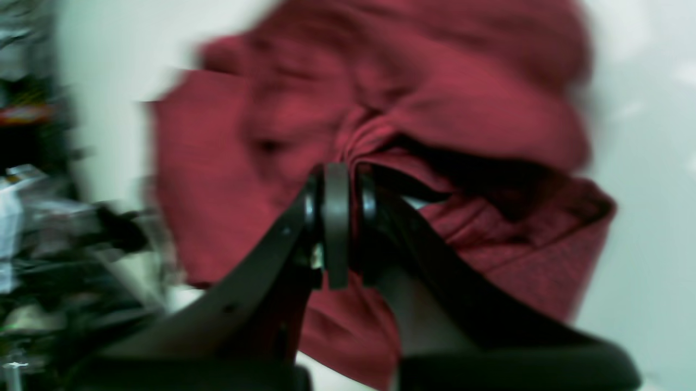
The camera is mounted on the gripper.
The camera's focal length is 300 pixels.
**The spot at pixel [112, 176] is less than 0.2 meters from camera, true? (yes/no)**
No.

